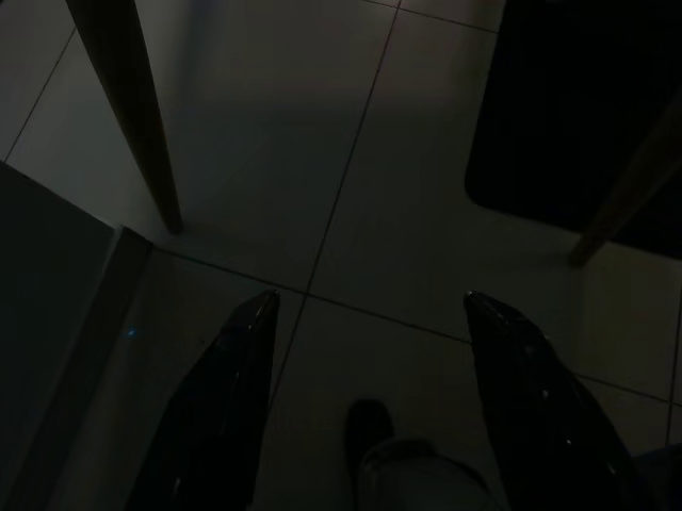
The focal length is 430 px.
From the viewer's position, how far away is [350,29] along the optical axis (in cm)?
82.3

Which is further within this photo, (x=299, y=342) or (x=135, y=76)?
(x=299, y=342)

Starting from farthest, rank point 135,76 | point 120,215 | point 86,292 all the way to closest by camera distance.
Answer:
point 120,215
point 86,292
point 135,76

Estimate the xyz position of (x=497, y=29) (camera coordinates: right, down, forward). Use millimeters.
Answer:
(298, -442, 825)

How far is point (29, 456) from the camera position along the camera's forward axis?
55.5 centimetres

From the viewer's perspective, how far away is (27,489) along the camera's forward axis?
0.570 metres

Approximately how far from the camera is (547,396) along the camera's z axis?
7.2cm

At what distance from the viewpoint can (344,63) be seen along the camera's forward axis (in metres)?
0.808

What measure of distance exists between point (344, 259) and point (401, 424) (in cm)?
27.5

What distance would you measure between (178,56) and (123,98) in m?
0.469

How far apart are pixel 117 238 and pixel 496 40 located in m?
0.766

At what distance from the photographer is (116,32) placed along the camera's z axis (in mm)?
341

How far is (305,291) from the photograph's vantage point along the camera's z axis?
2.306ft

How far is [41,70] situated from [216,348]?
3.238ft

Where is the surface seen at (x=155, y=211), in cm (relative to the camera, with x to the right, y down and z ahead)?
(-32.7, -7.6, 73.1)

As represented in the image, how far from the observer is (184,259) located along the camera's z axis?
710mm
